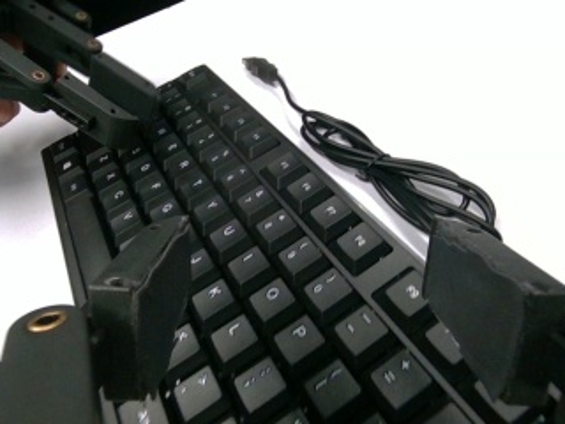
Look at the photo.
Query: Find the distance between the keyboard at (249, 219) and the camera.
Options: 21.1 in | 6.8 in | 9.9 in | 14.5 in
Result: 6.8 in
Query: Find the distance between the spot at pixel (182, 364) and the camera.
Options: 5.3 in | 3.6 in
Result: 5.3 in
Query: Find the distance between the spot at pixel (212, 66) and the camera.
Options: 12.2 in | 6.8 in | 3.7 in | 22.0 in
Result: 12.2 in
Query: Find the distance between the spot at pixel (75, 329) and the camera.
Options: 5.0 in | 10.6 in | 2.4 in
Result: 2.4 in
Query: Find the distance between the spot at pixel (447, 112) and the camera.
Options: 4.5 in | 8.8 in
Result: 8.8 in
Query: Find the distance between the spot at pixel (175, 371) and the camera.
Options: 5.3 in | 9.5 in | 17.1 in | 2.9 in
Result: 5.3 in
Query: The spot at pixel (493, 94) is it farther from camera than the spot at pixel (428, 48)?
Options: Yes | No
Result: No
Query: Distance of the spot at pixel (493, 94) relative to the keyboard at (249, 219)?
Options: 6.5 in | 11.2 in
Result: 6.5 in
